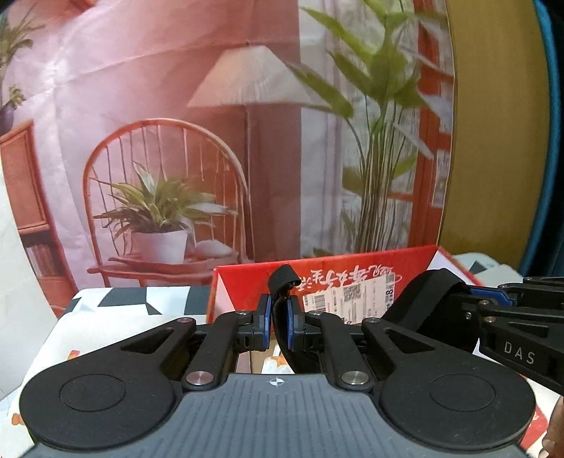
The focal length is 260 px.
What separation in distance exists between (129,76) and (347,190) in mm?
519

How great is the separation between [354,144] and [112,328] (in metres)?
0.568

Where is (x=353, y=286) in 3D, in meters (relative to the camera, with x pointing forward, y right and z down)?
(0.314, 0.094, 0.065)

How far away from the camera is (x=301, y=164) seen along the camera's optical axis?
20.13 inches

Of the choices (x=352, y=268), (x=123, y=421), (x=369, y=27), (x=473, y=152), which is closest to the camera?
(x=123, y=421)

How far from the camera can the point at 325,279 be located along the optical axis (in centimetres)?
30.6

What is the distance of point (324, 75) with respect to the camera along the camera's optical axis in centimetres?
43.4

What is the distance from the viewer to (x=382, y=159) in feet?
1.691

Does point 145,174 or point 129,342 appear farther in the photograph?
point 145,174

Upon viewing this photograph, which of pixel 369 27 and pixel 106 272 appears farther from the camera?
pixel 106 272

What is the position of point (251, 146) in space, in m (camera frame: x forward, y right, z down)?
(0.487, -0.051, -0.170)

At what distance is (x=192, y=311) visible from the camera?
1.312ft

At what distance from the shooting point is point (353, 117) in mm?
475

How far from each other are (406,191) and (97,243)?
29.78 inches

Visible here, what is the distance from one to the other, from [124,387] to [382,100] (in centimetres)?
57.7

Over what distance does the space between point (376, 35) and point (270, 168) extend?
0.372 m

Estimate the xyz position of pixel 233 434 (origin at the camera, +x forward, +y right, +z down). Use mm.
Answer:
(40, -9, 40)

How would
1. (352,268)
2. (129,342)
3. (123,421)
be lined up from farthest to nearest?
(352,268) > (129,342) > (123,421)

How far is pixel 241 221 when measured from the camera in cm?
55.3

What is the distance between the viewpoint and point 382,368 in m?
0.068

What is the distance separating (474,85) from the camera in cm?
41.8

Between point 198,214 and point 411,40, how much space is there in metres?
0.607

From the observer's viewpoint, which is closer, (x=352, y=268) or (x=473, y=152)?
(x=352, y=268)
